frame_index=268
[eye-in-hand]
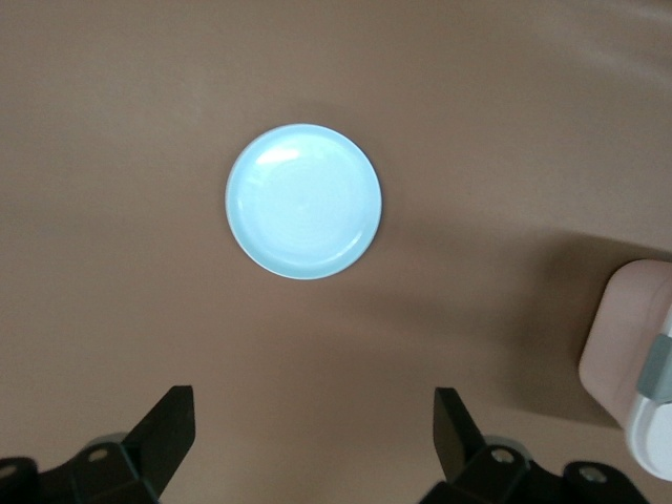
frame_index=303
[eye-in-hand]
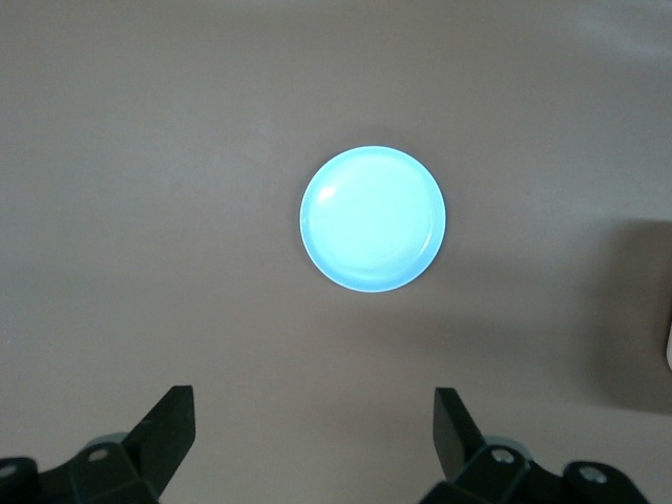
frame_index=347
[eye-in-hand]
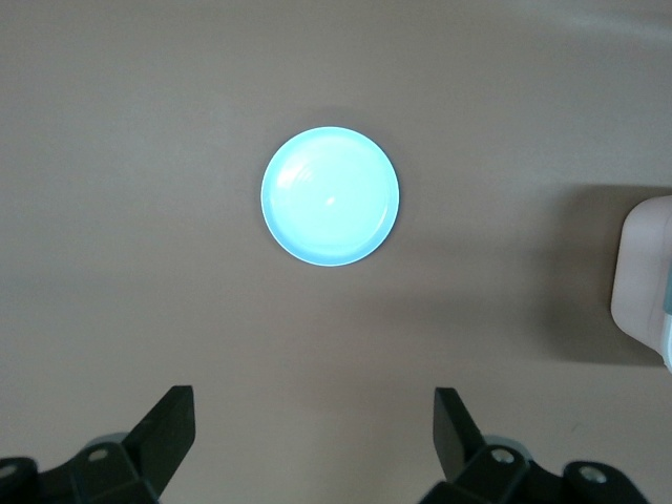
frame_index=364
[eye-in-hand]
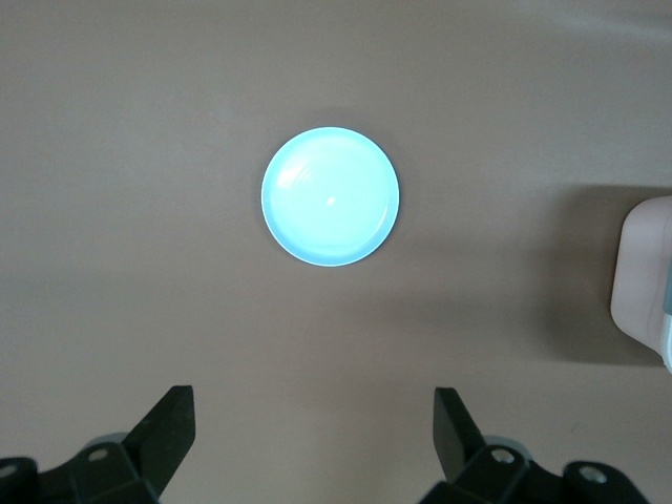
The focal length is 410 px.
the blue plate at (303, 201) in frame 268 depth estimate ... 0.500 m.
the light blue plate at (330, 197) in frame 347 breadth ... 0.187 m.
